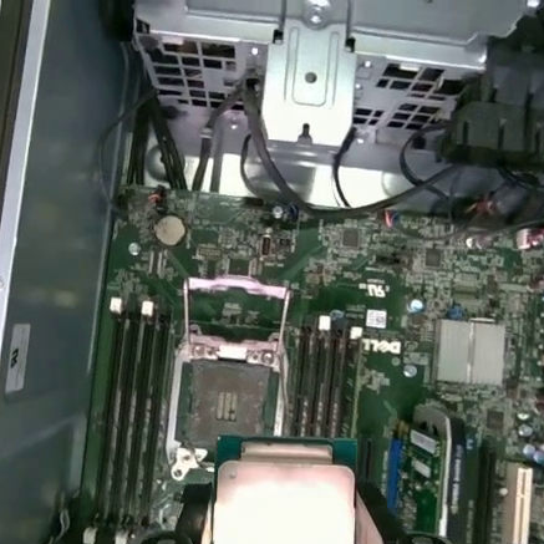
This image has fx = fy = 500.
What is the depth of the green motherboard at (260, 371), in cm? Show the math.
Real size ≈ 30.0 cm
Edges: (96, 358), (536, 393)
Apparent size = √((536 - 96)² + (393 - 358)²) = 441 px
Distance from the camera = focal length · real size / apparent size = 500 · 30.0 / 441 = 34.0 cm
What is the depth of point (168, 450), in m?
0.33
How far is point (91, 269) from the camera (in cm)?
30.8
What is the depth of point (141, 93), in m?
0.34
